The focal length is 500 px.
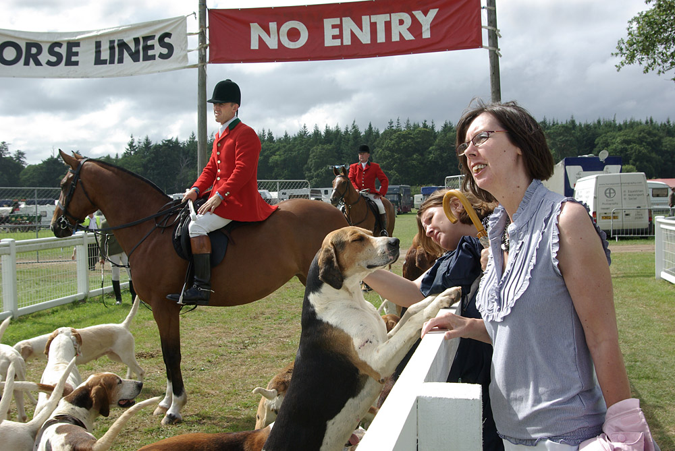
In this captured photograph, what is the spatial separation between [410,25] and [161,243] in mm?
5524

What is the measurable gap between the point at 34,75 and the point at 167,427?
6.97 metres

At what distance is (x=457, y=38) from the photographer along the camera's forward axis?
8297 millimetres

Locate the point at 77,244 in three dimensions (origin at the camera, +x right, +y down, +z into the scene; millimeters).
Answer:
(-5777, 421, 11031)

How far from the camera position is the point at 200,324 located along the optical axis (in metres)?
8.56

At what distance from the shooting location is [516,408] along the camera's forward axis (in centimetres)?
157

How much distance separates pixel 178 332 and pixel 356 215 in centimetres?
784

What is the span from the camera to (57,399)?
368 cm

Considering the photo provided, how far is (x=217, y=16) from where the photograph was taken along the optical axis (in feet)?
28.8

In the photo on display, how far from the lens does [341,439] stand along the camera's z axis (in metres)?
2.63

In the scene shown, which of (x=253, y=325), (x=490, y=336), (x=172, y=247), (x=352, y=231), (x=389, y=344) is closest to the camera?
(x=490, y=336)

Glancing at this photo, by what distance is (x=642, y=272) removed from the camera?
473 inches

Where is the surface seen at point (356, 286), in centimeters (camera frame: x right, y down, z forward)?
(11, 36, 296)

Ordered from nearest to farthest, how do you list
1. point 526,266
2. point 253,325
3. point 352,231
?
1. point 526,266
2. point 352,231
3. point 253,325

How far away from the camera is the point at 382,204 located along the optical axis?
13.3 m

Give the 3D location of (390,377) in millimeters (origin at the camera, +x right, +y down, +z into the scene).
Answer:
(344, 990, 3215)

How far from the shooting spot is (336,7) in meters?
8.39

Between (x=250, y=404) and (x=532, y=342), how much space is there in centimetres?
414

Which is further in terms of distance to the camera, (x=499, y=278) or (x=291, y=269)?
(x=291, y=269)

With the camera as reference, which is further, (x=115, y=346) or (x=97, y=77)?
(x=97, y=77)

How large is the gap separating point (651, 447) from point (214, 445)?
91.8 inches

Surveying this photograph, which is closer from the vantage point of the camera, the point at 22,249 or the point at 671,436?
the point at 671,436

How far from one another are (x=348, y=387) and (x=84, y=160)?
477 cm
